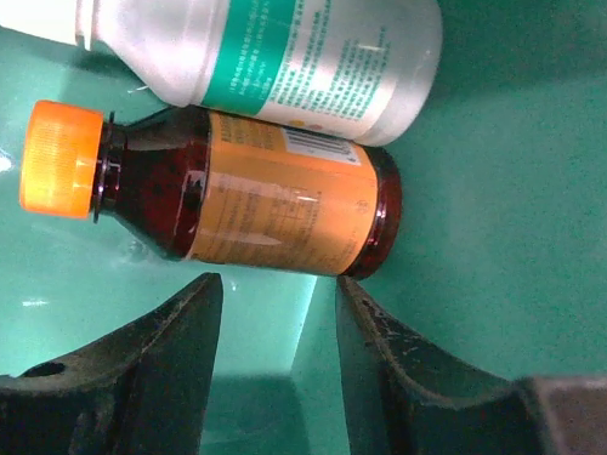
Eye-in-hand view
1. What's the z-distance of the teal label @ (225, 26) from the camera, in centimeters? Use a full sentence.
From the lens, the teal label @ (225, 26) is about 10.0 cm away.
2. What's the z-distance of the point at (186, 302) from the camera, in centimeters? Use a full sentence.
From the lens, the point at (186, 302) is about 11.5 cm away.
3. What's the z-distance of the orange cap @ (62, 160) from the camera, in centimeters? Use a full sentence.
From the lens, the orange cap @ (62, 160) is about 10.8 cm away.
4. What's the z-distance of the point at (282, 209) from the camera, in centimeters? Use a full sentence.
From the lens, the point at (282, 209) is about 12.3 cm away.
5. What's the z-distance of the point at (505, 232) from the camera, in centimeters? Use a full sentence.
From the lens, the point at (505, 232) is about 10.8 cm away.
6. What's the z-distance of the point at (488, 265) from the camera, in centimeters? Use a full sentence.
From the lens, the point at (488, 265) is about 11.1 cm away.
